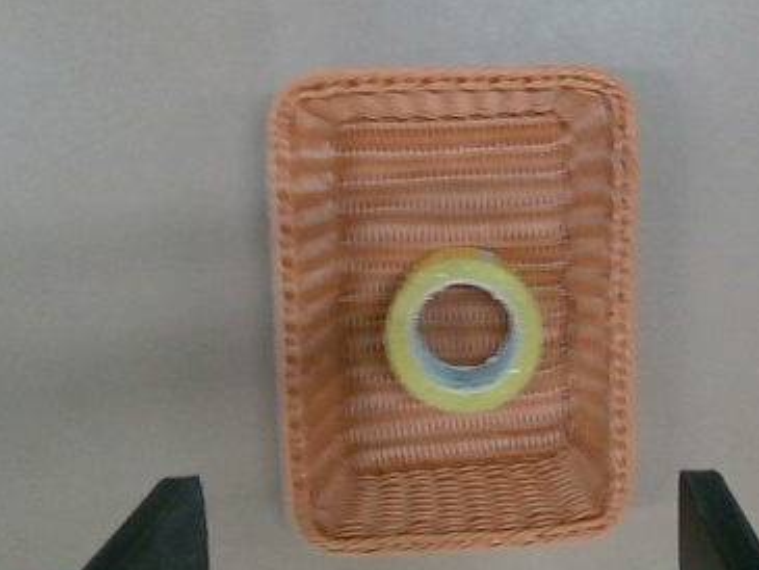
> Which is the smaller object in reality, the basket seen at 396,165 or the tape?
the tape
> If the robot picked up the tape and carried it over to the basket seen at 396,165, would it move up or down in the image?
up
